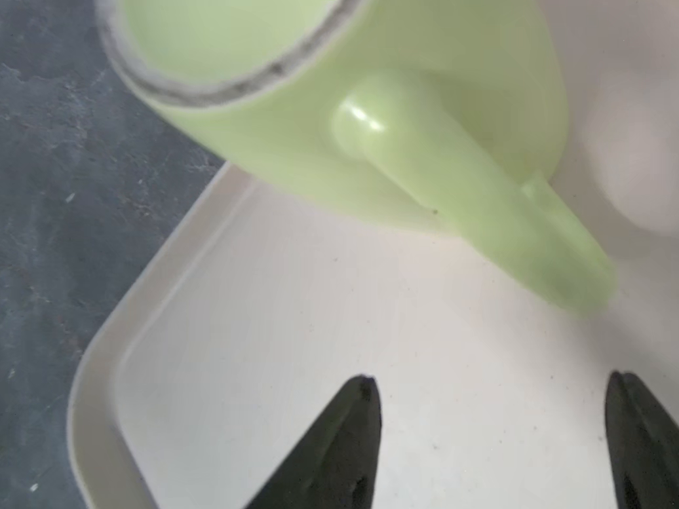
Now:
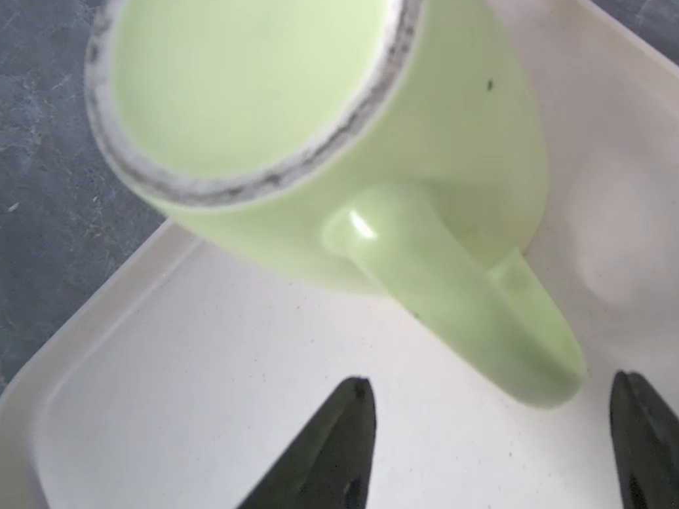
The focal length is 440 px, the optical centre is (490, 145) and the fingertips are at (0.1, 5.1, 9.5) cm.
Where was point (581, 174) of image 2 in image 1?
[602, 98]
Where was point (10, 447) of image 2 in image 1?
[94, 409]
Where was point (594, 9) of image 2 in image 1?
out of view
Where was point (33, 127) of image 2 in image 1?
[79, 122]
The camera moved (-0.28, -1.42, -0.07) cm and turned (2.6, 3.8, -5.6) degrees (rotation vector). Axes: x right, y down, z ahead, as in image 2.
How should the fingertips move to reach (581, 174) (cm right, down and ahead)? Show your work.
Match in image 1: (602, 98)
Lens distortion: small, but non-square pixels can throw off triangulation
Depth ≈ 15.7 cm
Right of the camera = (x − centre x) × depth / focal length = (581 − 490) × 15.7 / 440 = 3.2 cm
Down from the camera = (y − centre y) × depth / focal length = (174 − 145) × 15.7 / 440 = 1.0 cm
Offset = (right, down, depth) − fingertips = (3.2, 1.0, 15.7) − (0.1, 5.1, 9.5) = (3.1, -4.1, 6.2) cm
Between the fingers? no
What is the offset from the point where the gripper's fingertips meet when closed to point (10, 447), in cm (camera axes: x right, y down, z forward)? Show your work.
Match in image 1: (94, 409)
Lens distortion: small
Without the rotation = (94, 409) rotated by (-2.6, -3.8, 5.6) degrees = (-3, 411)
Parallax in y = 411 − 447 = -36 px
Pixels from centre = 411 − 145 = 266 px
Depth = (focal length × move down − pixels from centre × move ahead) / parallax = (440 × (-1.42) − 266 × (-0.07)) / (-36) = (-624.8 − (-18.62)) / (-36) = -606.18 / (-36) = 16.8 cm
Right of the camera ≈ -18.4 cm
Down from the camera ≈ 10.8 cm
Offset = (right, down, depth) − fingertips = (-18.4, 10.8, 16.8) − (0.1, 5.1, 9.5) = (-18.5, 5.7, 7.3) cm
Between the fingers? no
